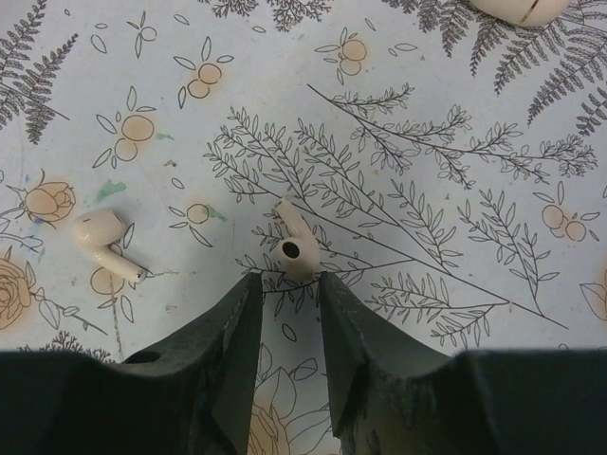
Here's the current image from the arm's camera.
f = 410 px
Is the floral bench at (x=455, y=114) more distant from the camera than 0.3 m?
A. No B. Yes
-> A
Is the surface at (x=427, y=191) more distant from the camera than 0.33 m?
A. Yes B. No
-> B
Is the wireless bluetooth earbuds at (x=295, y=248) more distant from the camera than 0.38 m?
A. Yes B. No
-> B
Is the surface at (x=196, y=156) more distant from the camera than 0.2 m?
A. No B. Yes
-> A
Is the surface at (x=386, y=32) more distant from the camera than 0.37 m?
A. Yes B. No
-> B
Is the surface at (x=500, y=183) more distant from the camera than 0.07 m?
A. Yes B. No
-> A
